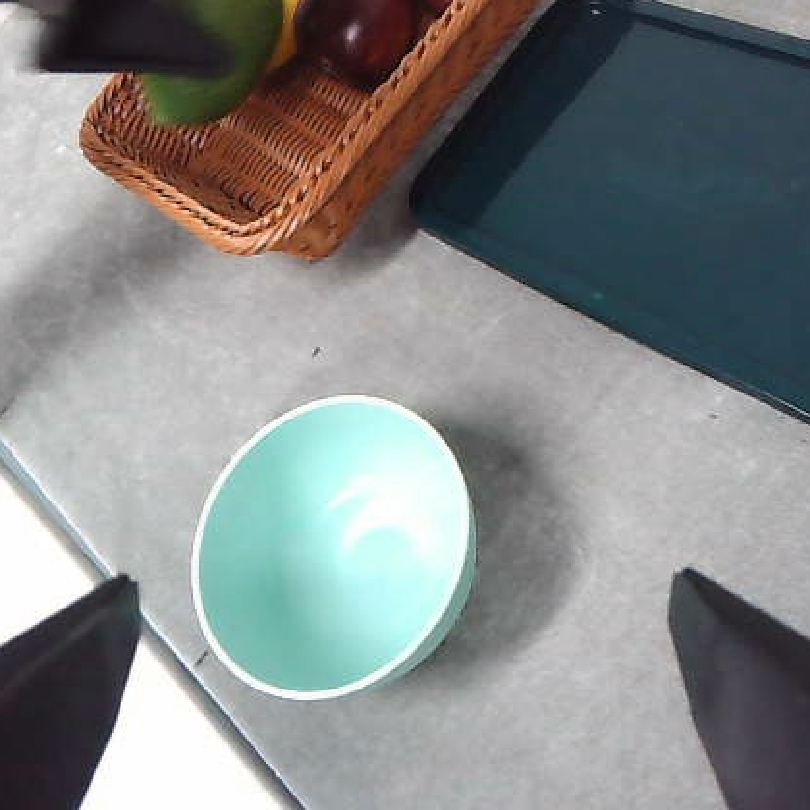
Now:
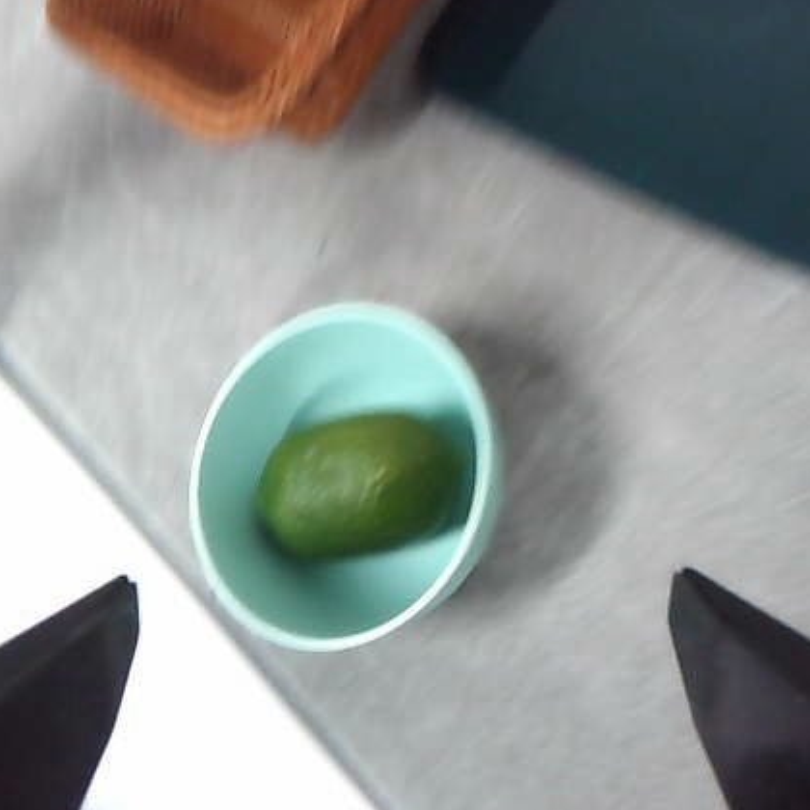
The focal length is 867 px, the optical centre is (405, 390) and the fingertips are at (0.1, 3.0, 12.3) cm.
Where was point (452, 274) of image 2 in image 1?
[433, 377]
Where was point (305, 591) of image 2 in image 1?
[291, 649]
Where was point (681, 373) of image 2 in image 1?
[630, 465]
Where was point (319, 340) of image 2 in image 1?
[316, 428]
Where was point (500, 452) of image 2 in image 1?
[476, 527]
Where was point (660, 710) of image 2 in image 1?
[613, 766]
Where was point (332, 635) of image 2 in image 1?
[314, 689]
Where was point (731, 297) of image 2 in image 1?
[670, 404]
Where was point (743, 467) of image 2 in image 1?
[683, 546]
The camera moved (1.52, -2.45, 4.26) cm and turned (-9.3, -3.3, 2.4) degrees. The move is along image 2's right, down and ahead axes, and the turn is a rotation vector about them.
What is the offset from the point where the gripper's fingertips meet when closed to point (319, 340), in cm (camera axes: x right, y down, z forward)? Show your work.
In image 1: (316, 428)
Lens distortion: small
With the camera's turn undone = (316, 428) rotated by (9.3, 3.3, -2.4) degrees = (365, 290)
Parallax in y = 290 - 340 = -50 px
Pixels from centre = 290 - 390 = -100 px
Depth = (focal length · move down - pixels from centre · move ahead) / parallax = (867 · (-2.45) - (-100) · 4.26) / (-50) = (-2124.15 - (-426)) / (-50) = -1698.15 / (-50) = 34.0 cm
Right of the camera = (x - centre x) · depth / focal length = (319 - 405) · 34.0 / 867 = -3.4 cm
Down from the camera = (y - centre y) · depth / focal length = (340 - 390) · 34.0 / 867 = -2.0 cm
From the fingertips = (right, down, depth) - fingertips = (-3.4, -2.0, 34.0) - (0.1, 3.0, 12.3) = (-3.5, -5.0, 21.7) cm
Between the fingers? no
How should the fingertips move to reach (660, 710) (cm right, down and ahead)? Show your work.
In image 1: (613, 766)
Lens distortion: small
With the camera's turn undone = (613, 766) rotated by (9.3, 3.3, -2.4) degrees = (666, 603)
Parallax in y = 603 - 710 = -107 px
Pixels from centre = 603 - 390 = 213 px
Depth = (focal length · move down - pixels from centre · move ahead) / parallax = (867 · (-2.45) - 213 · 4.26) / (-107) = (-2124.15 - 907.38) / (-107) = -3031.53 / (-107) = 28.3 cm
Right of the camera = (x - centre x) · depth / focal length = (660 - 405) · 28.3 / 867 = 8.3 cm
Down from the camera = (y - centre y) · depth / focal length = (710 - 390) · 28.3 / 867 = 10.4 cm
From the fingertips = (right, down, depth) - fingertips = (8.3, 10.4, 28.3) - (0.1, 3.0, 12.3) = (8.2, 7.4, 16.0) cm
Between the fingers? no
